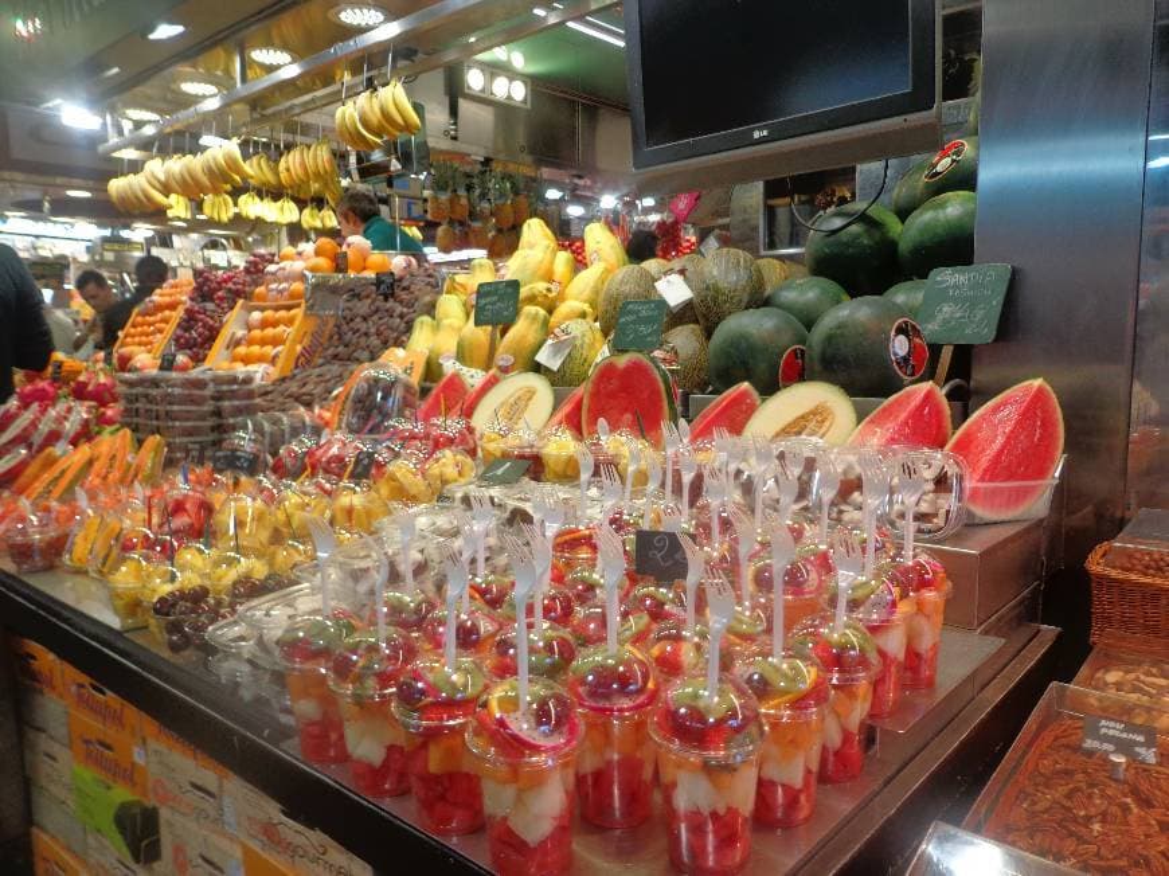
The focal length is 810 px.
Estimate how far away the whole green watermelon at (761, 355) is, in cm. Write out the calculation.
Endpoints: (708, 342), (805, 342)
True size ≈ 27.0 cm
Apparent size = 805 - 708 = 97 px
Depth = focal length · true size / apparent size = 810 · 27.0 / 97 = 225.5 cm
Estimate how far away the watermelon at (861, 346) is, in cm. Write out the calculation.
Endpoints: (805, 377), (903, 377)
True size ≈ 24.6 cm
Apparent size = 903 - 805 = 98 px
Depth = focal length · true size / apparent size = 810 · 24.6 / 98 = 203.3 cm
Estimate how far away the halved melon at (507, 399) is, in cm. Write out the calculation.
Endpoints: (474, 407), (553, 406)
True size ≈ 25.5 cm
Apparent size = √((553 - 474)² + (407 - 406)²) = 79 px
Depth = focal length · true size / apparent size = 810 · 25.5 / 79 = 261.5 cm
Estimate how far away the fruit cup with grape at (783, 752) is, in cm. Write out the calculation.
Endpoints: (770, 653), (793, 827)
True size ≈ 19.3 cm
Apparent size = √((793 - 770)² + (827 - 653)²) = 176 px
Depth = focal length · true size / apparent size = 810 · 19.3 / 176 = 88.8 cm
